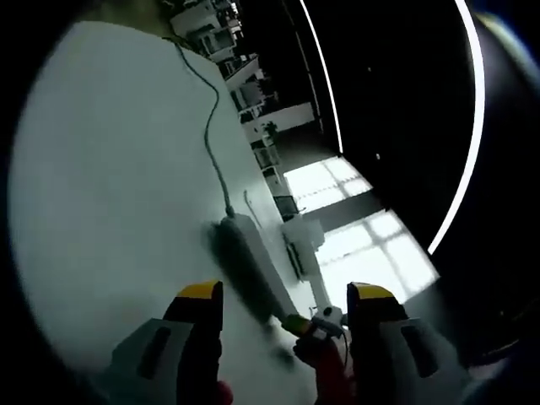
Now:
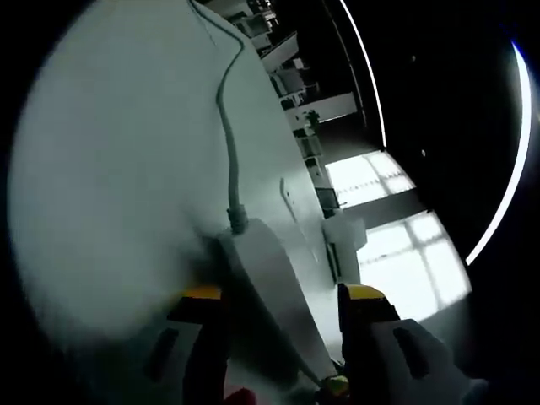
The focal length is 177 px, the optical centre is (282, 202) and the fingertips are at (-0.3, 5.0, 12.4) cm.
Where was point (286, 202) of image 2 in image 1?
[250, 209]
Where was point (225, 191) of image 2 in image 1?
[220, 198]
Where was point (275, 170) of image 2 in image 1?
[241, 185]
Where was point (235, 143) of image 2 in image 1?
[220, 170]
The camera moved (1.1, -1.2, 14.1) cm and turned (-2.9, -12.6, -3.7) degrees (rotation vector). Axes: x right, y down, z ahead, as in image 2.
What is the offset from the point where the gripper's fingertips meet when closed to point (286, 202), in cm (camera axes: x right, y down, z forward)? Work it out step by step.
In image 1: (250, 209)
Lens distortion: small
Without the rotation = (250, 209) rotated by (2.9, 12.6, 3.7) degrees = (289, 199)
Parallax in x = 289 - 286 = 3 px, too small to triangulate
Depth ≈ 35.7 cm
Right of the camera = (x - centre x) × depth / focal length = (286 - 282) × 35.7 / 177 = 0.8 cm
Down from the camera = (y - centre y) × depth / focal length = (202 - 202) × 35.7 / 177 = 0.0 cm
From the fingertips = (right, down, depth) - fingertips = (0.8, 0.0, 35.7) - (-0.3, 5.0, 12.4) = (1.1, -5.0, 23.3) cm
Between the fingers? no
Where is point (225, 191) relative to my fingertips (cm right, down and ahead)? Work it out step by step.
In image 1: (220, 198)
Lens distortion: too large to triangulate
Depth ≈ 16.2 cm
Right of the camera ≈ -5.4 cm
Down from the camera ≈ -1.0 cm
From the fingertips = (right, down, depth) - fingertips = (-5.4, -1.0, 16.2) - (-0.3, 5.0, 12.4) = (-5.1, -6.0, 3.8) cm
Between the fingers? no
